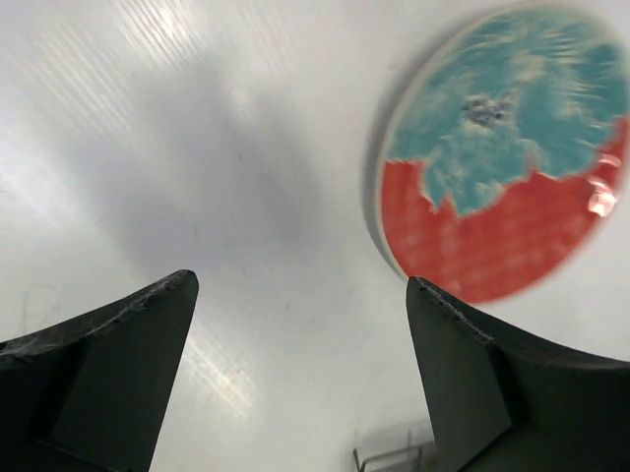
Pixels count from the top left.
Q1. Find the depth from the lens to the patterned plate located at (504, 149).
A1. The patterned plate sits about 28.3cm away.

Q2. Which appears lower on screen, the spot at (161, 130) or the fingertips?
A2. In the frame, the fingertips appear lower than the spot at (161, 130).

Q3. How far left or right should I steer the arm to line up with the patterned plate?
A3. About 14.4cm to the right, I think.

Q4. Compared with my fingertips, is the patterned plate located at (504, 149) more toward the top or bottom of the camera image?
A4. The patterned plate located at (504, 149) is nearer the top of the camera image than the fingertips.

